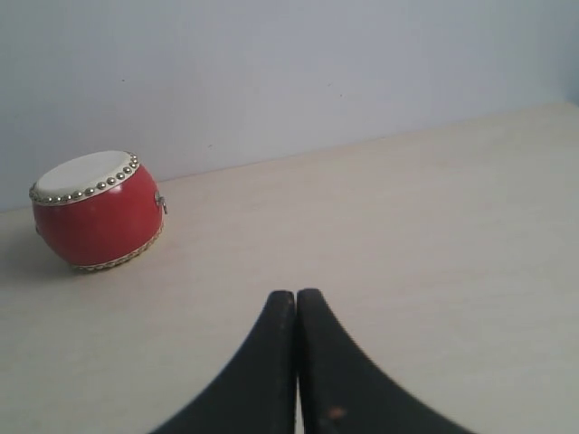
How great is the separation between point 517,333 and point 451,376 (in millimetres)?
65

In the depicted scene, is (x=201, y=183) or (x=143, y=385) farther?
(x=201, y=183)

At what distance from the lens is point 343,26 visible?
23.97 inches

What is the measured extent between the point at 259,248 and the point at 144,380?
18.1 centimetres

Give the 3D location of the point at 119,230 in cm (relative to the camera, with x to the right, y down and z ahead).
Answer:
(-18.6, 3.4, 49.4)

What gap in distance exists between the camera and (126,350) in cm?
40.1

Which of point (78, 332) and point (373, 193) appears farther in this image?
point (373, 193)

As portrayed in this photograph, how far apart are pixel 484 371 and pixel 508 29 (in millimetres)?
497

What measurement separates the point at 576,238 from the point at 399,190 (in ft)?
0.624

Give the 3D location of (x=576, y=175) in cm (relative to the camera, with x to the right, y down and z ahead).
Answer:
(32.2, -2.6, 50.3)

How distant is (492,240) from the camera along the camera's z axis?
0.433 m

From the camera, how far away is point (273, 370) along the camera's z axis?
7.9cm

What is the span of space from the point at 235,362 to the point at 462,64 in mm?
657

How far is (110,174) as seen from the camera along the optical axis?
489 mm

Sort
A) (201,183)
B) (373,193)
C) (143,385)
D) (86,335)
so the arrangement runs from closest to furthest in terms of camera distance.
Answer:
(143,385) → (86,335) → (373,193) → (201,183)

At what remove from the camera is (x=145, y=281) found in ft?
1.592

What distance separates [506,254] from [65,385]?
0.404 metres

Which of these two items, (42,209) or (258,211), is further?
(258,211)

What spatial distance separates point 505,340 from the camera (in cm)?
33.4

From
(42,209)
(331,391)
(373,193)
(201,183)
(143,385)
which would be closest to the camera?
(331,391)

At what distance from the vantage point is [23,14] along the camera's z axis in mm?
584

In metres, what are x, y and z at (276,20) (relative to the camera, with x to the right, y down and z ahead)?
(-0.016, -0.240, 0.601)

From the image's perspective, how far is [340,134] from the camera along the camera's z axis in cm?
69.0
